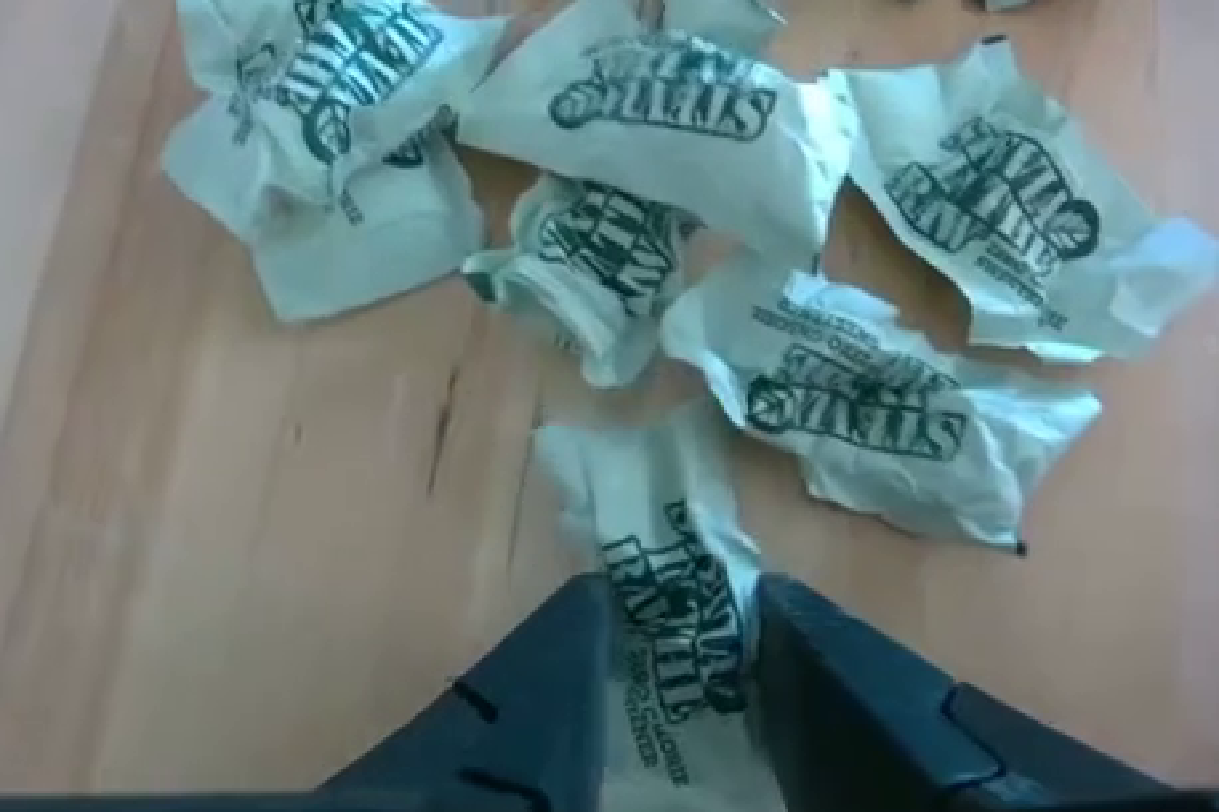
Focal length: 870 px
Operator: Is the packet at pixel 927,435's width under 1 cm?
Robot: No.
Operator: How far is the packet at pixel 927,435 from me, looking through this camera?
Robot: The depth is 4.3 in.
